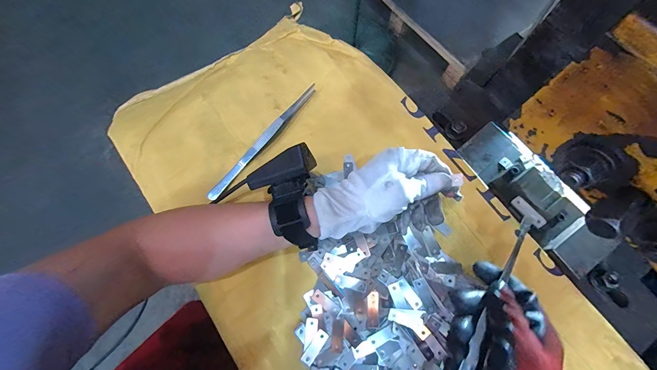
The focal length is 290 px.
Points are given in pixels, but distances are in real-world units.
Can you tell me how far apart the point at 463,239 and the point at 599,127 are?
200 mm

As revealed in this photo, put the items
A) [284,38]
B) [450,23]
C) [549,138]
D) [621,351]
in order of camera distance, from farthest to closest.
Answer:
[450,23], [284,38], [621,351], [549,138]

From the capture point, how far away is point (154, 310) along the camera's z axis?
1.575ft

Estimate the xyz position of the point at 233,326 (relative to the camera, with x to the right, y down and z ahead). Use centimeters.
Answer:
(-10.2, 15.2, 31.0)

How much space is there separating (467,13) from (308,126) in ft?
3.62

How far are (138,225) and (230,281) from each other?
0.360 ft

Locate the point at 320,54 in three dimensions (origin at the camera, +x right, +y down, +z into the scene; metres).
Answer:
(-0.011, -0.180, 0.398)

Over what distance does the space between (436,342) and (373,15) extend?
4.007 ft

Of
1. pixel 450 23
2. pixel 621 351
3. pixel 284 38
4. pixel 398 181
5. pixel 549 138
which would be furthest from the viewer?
pixel 450 23

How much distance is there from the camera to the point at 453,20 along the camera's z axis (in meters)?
1.16

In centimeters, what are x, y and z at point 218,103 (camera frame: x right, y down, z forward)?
(-14.0, -10.4, 36.9)

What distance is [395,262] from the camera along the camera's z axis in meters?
0.32

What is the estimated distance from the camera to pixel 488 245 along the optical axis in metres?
0.34

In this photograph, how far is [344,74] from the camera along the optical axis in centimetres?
39.3

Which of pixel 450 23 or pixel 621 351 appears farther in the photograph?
pixel 450 23

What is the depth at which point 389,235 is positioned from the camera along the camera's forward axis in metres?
0.33

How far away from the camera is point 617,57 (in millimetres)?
143

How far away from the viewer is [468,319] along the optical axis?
0.25 metres

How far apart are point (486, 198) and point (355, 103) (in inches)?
7.94

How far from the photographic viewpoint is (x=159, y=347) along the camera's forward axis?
40.1 centimetres

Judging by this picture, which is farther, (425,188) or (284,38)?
(284,38)

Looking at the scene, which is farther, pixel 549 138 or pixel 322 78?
pixel 322 78

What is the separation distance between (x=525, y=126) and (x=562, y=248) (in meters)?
0.21
